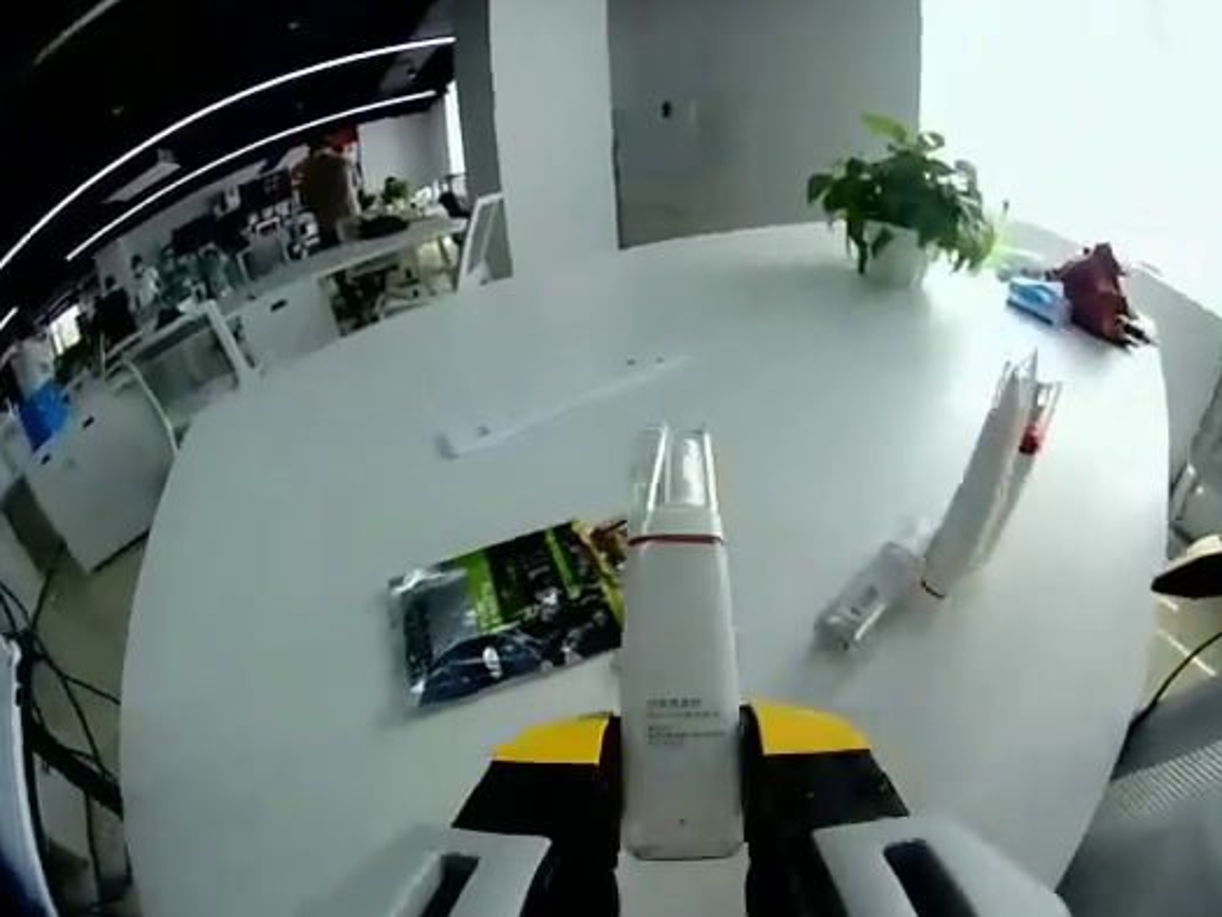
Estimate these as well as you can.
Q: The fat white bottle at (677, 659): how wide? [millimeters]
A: Maybe 25 mm.
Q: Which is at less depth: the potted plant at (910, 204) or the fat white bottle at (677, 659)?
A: The fat white bottle is the nearer one.
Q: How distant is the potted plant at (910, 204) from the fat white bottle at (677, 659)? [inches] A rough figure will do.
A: My estimate is 36 in.
